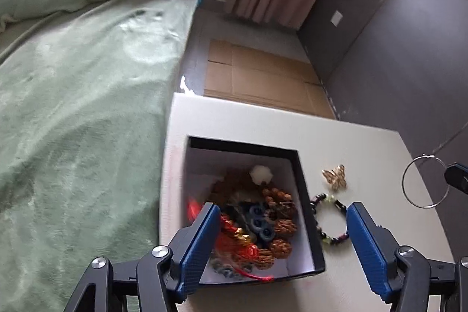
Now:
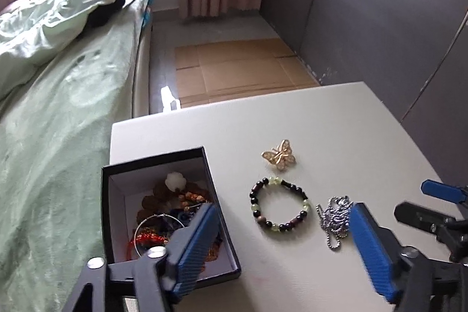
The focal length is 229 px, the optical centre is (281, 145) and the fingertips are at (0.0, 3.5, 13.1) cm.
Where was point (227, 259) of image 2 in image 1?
[302, 259]
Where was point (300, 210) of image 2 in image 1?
[346, 229]
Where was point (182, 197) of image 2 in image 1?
[267, 191]
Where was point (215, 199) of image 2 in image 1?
[299, 202]
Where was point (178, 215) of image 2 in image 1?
[251, 209]
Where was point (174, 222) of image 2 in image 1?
[247, 214]
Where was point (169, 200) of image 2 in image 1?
[238, 191]
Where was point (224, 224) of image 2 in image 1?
[304, 227]
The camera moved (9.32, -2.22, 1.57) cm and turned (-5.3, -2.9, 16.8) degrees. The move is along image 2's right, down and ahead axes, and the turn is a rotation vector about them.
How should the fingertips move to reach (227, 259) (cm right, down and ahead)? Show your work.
Match in image 1: (302, 259)
Lens distortion: too large to triangulate
Depth by eye ≈ 18.5 cm
Right of the camera ≈ -4.9 cm
Down from the camera ≈ 10.2 cm
Offset = (right, down, depth) - fingertips = (-4.9, 10.2, 18.5) - (0.0, 3.5, 13.1) = (-4.9, 6.7, 5.4) cm
Between the fingers? no
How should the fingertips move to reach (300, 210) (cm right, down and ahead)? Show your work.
Match in image 1: (346, 229)
Lens distortion: too large to triangulate
Depth by eye ≈ 24.3 cm
Right of the camera ≈ 2.1 cm
Down from the camera ≈ 7.1 cm
Offset = (right, down, depth) - fingertips = (2.1, 7.1, 24.3) - (0.0, 3.5, 13.1) = (2.1, 3.6, 11.2) cm
Between the fingers? no
